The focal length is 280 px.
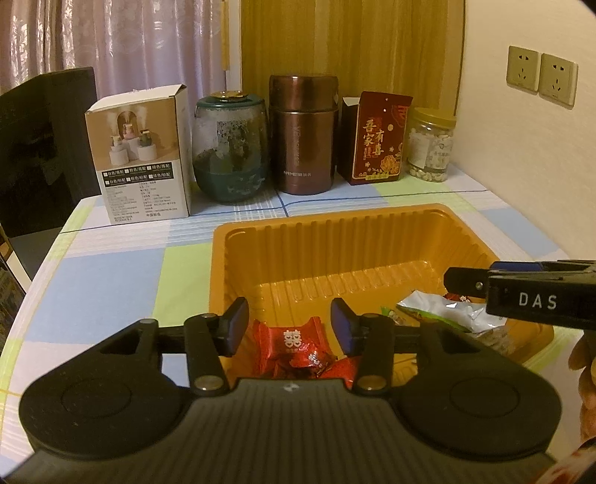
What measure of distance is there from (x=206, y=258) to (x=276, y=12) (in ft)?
1.357

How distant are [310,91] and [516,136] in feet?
1.419

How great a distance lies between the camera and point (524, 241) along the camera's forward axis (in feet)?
1.159

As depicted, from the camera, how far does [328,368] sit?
0.180m

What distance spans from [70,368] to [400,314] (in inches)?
10.46

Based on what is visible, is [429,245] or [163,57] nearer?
[429,245]

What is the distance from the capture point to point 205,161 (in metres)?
0.384

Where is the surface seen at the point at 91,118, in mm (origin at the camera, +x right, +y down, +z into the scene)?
(-263, -154, 274)

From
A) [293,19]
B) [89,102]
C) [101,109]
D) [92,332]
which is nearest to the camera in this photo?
[92,332]

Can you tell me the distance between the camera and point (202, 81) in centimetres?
106.0

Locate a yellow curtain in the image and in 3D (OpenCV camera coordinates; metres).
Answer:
(350, 41), at (0.110, -0.358, 0.415)

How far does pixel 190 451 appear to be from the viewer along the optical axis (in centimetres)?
3.7

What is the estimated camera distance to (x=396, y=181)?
1.664 feet

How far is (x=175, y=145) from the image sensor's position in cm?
33.2

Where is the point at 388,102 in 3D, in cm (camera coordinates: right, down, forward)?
(16.3, -22.1, 40.7)

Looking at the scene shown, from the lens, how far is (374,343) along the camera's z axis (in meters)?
0.081

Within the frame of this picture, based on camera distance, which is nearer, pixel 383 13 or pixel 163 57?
pixel 383 13

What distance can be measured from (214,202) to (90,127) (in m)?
0.229
